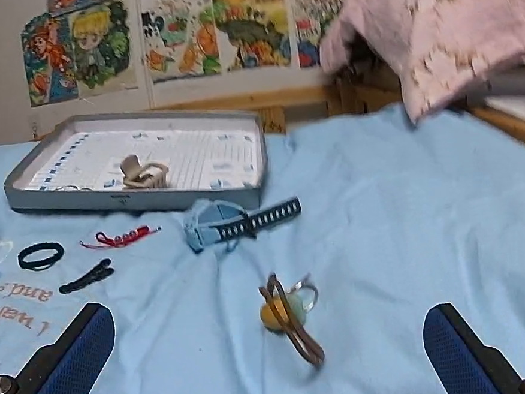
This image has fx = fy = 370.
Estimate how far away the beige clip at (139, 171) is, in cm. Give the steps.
True size: about 5.8 cm
Edges: (121, 171), (168, 171)
Apparent size = 168 - 121 = 47 px
Distance from the camera = focal length * true size / apparent size = 370 * 5.8 / 47 = 45.7 cm
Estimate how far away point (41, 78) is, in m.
1.235
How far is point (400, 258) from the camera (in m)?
0.220
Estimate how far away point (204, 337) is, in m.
0.215
